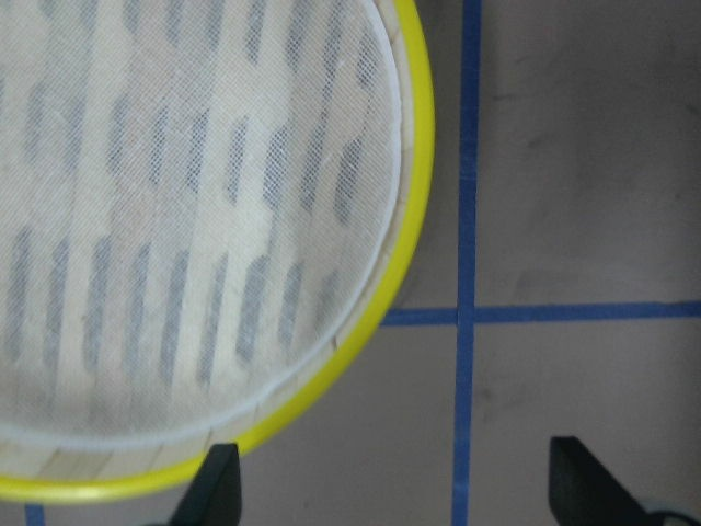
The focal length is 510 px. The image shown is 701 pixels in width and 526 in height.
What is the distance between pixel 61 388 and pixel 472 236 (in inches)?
8.35

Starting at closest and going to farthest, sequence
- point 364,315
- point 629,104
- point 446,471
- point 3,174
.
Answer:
1. point 364,315
2. point 3,174
3. point 629,104
4. point 446,471

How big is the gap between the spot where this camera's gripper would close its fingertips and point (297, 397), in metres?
0.046

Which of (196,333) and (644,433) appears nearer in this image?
(196,333)

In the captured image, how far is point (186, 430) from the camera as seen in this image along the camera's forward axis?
0.207m

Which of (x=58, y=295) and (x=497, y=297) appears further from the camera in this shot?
(x=497, y=297)

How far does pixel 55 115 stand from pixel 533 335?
26.3cm

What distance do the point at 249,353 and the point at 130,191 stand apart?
8.4cm

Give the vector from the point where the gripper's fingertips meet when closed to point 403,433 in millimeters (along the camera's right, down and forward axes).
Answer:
(18, 42, 137)

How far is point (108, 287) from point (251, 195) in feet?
0.237

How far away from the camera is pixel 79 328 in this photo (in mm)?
216

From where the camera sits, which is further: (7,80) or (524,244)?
(524,244)

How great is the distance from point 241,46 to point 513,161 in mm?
155

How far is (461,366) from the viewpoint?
294mm

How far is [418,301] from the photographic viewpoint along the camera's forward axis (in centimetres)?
28.7

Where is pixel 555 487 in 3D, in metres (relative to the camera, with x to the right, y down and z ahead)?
(0.056, 0.062, 0.141)

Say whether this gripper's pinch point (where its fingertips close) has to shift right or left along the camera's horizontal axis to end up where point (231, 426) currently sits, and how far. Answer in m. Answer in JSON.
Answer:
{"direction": "left", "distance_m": 0.060}

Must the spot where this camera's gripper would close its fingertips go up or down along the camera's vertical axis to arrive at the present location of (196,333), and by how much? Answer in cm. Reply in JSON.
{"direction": "up", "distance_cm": 2.7}

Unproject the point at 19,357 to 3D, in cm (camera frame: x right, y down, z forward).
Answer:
(-13.6, 3.9, 20.7)

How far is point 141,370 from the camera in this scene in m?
0.217

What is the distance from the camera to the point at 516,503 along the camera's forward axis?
30.9 cm

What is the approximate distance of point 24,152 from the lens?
207mm

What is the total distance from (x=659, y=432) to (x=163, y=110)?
33.0cm

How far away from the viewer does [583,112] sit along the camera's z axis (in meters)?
0.280

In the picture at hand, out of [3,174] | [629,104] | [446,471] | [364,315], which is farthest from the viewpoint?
[446,471]

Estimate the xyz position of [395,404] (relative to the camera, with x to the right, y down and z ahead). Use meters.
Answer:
(0.025, 0.082, 0.295)

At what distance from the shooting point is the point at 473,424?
300mm
